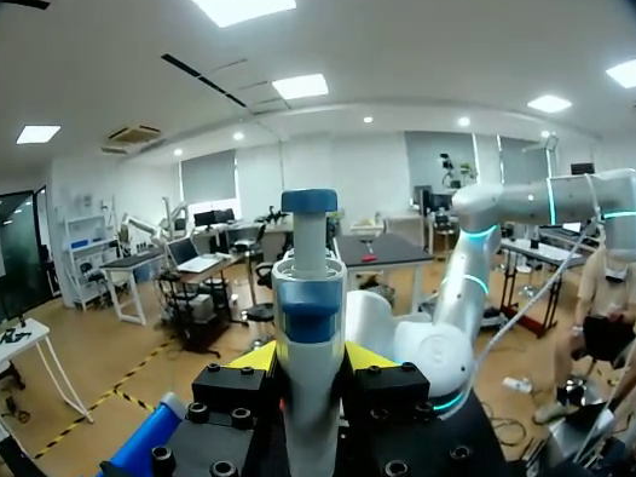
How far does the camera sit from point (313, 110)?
344.9 centimetres

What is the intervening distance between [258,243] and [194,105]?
2029 millimetres

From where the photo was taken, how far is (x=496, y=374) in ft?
4.310

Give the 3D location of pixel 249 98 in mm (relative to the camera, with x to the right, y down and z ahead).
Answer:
(-871, -1832, 2912)

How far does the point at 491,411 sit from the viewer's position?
3.335 ft

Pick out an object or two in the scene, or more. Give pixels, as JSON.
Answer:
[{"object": "blue-and-white plastic pipette", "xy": [308, 296]}]

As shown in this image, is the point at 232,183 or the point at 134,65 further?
the point at 232,183

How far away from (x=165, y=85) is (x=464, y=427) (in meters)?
3.172

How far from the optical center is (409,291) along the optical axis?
3.062 meters

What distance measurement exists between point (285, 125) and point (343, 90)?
1447 millimetres

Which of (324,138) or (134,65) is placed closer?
(134,65)

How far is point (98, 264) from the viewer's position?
10.437 feet

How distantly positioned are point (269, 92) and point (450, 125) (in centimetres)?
352.5

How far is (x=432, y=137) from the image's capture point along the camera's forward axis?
485.2 centimetres

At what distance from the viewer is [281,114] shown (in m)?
3.507

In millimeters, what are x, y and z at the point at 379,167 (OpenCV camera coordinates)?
(1276, -1475, 5115)

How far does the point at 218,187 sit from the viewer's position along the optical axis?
5.626 m

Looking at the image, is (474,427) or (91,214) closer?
(474,427)
